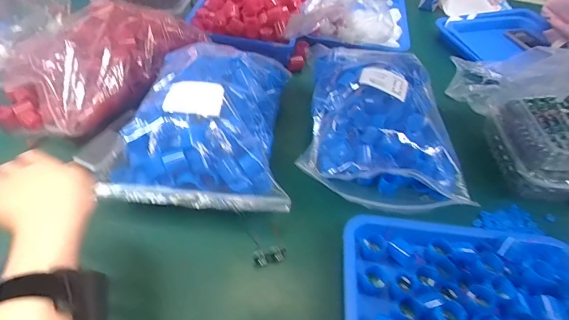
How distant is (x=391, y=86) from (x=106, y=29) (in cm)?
51.2

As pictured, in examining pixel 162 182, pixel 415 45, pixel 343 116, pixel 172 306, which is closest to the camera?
pixel 172 306

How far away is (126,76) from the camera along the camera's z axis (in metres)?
0.64

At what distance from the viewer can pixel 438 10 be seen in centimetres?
105.0

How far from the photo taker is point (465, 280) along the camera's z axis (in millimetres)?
483

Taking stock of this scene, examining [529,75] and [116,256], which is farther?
[529,75]

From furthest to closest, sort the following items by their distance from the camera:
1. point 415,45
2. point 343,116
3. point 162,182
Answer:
point 415,45, point 343,116, point 162,182

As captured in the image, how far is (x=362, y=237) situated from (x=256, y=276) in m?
0.16

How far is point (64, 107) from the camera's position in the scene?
1.947 ft

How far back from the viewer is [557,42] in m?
0.92

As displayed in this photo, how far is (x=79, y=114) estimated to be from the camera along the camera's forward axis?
1.938 ft

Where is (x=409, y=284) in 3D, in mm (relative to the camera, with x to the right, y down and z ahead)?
(162, 162, 472)

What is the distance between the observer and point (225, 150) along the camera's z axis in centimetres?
50.1

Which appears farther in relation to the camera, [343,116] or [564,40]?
[564,40]

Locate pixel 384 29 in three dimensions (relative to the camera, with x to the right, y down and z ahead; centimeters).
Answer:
(22.4, -29.3, 81.4)

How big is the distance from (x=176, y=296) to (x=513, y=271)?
44.4 centimetres

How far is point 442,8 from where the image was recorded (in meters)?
1.03

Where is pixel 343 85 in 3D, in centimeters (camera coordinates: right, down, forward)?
(9.8, -12.4, 60.4)

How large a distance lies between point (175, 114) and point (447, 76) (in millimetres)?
822

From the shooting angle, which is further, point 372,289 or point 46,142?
point 46,142

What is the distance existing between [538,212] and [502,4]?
0.77 m

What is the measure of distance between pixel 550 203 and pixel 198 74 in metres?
0.60

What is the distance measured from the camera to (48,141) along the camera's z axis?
0.62m
